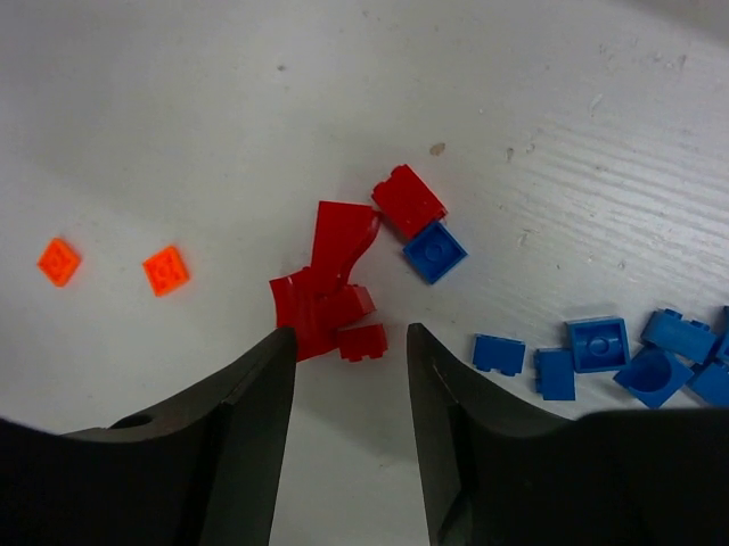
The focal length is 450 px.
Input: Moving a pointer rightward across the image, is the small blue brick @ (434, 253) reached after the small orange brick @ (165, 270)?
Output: yes
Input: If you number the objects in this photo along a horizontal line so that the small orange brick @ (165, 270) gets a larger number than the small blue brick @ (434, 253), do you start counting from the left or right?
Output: right
